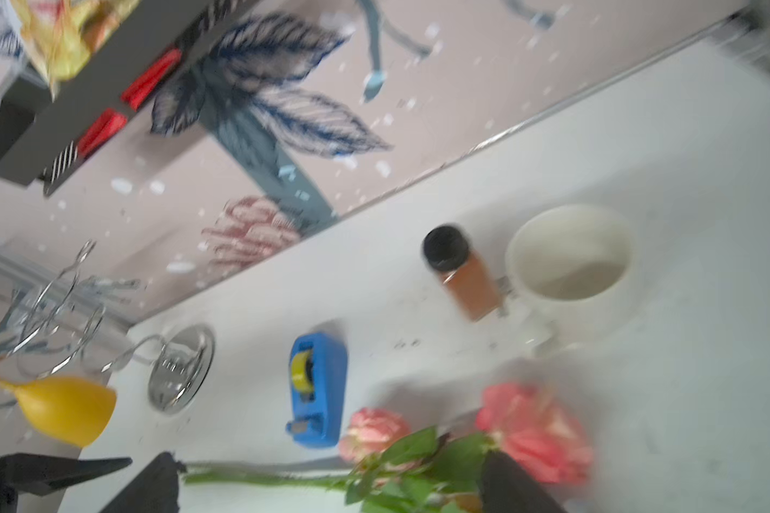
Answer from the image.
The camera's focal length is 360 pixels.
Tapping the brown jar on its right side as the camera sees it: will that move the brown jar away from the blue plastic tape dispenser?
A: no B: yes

A

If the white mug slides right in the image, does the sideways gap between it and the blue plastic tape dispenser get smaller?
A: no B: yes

A

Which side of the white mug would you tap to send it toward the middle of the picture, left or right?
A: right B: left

A

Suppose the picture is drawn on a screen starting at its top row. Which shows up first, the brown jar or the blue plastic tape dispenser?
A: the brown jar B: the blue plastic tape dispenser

A

